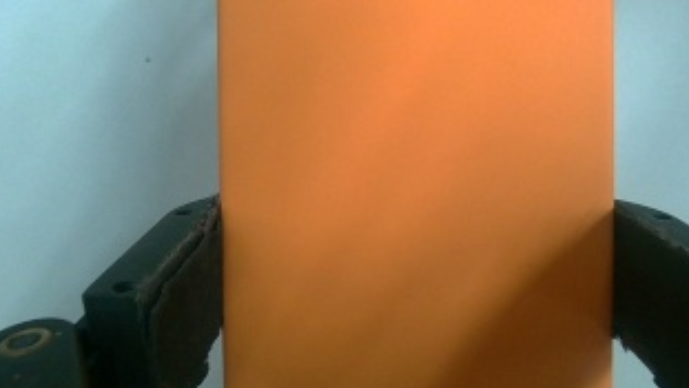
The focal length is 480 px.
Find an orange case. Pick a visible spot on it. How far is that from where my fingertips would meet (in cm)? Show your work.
Where the fingertips would meet: at (413, 227), depth ≈ 11.4 cm
Orange case: at (415, 45), depth ≈ 7.9 cm
Ahead = object depth - fingertip depth = 7.9 - 11.4 = -3.5 cm
Right of the fingertips ≈ -0.3 cm
Down from the fingertips ≈ -3.2 cm
Straight-line distance = sqrt(ahead^2 + right^2 + down^2) = sqrt((-3.5)^2 + (-0.3)^2 + (-3.2)^2) = 4.8 cm
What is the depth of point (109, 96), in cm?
14.2
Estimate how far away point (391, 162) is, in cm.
7.9
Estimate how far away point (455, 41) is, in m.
0.079
